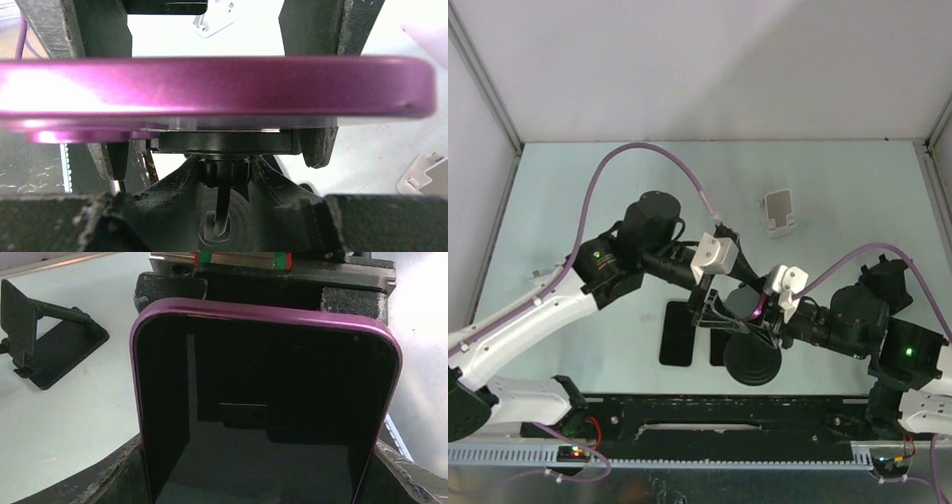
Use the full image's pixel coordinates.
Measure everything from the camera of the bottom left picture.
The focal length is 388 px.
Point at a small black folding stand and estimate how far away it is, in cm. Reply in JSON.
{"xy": [47, 341], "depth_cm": 52.4}
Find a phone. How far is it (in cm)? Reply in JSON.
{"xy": [268, 444], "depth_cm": 11.5}
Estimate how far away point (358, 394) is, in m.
0.104
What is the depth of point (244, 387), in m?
0.104
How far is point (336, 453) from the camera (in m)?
0.116
